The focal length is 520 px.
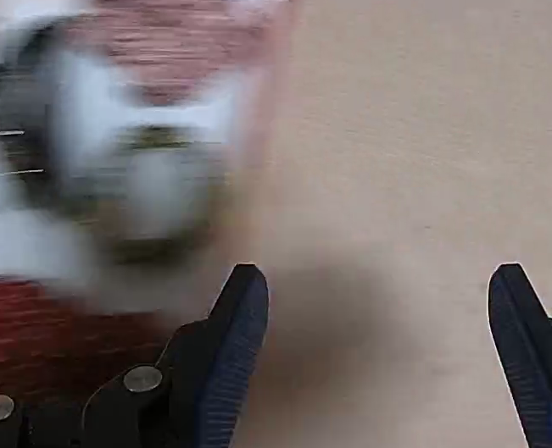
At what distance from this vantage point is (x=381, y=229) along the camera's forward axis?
0.213 m

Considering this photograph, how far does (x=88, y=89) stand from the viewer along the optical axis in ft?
0.769

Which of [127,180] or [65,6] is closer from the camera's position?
[127,180]

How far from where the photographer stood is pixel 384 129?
23.2cm

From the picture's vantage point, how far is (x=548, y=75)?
244mm

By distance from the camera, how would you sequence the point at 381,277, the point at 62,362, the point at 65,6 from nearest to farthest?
1. the point at 62,362
2. the point at 381,277
3. the point at 65,6

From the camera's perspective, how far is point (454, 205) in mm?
217

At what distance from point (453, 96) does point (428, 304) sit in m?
0.106

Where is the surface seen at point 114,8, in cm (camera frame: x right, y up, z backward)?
(-7.7, 9.3, -21.5)

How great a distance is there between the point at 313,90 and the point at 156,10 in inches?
3.26

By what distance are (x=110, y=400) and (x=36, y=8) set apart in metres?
0.256

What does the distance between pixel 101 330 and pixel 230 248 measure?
0.061 m

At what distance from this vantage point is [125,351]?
17.2 centimetres

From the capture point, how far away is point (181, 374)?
8.7 centimetres

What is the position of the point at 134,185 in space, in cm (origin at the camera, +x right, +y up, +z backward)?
(-6.0, 1.5, -21.4)

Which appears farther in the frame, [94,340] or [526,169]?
[526,169]

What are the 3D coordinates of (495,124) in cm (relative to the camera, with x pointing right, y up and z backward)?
(10.5, 4.7, -23.2)

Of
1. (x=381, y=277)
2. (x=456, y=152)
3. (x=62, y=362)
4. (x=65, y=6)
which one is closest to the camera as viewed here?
(x=62, y=362)

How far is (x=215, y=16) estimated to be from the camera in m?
0.214

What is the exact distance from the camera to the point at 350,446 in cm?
17.8

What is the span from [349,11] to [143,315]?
7.35 inches

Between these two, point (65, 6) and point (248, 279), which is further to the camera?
point (65, 6)

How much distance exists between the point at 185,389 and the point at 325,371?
11.5cm
